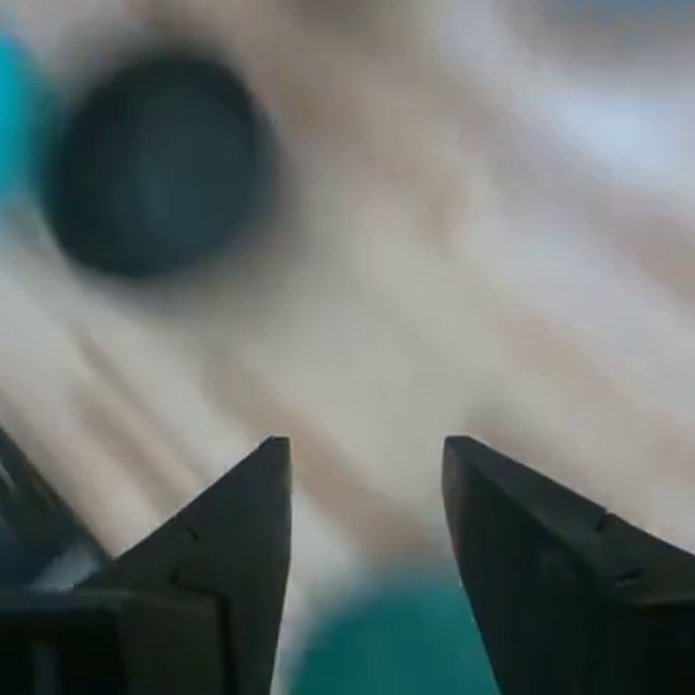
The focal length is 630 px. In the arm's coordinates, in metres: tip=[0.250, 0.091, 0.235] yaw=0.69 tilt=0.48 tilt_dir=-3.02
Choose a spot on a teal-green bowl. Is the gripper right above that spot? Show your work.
Teal-green bowl: at (392, 638)
Going straight down, the gripper lands at: (512, 339)
Offset right in the image: about -0.061 m
Offset up in the image: about -0.182 m
Image right, in the arm's axes = (cos(yaw), sin(yaw)) = (cos(0.69), sin(0.69)) = (0.771, 0.637)
Image up, in the arm's axes = (-sin(yaw), cos(yaw)) = (-0.637, 0.771)
Move = offset right * image right + offset up * image up = -0.061 * (0.771, 0.637) + (-0.182) * (-0.637, 0.771) = (0.069, -0.179) m
New position = tip + move = (0.250, 0.091) + (0.069, -0.179) = (0.319, -0.088) m
Distance to move = sqrt(0.069^2 + (-0.179)^2) = 0.192 m
Lined up (within 0.02 m)? 0.192 >= 0.02, so no
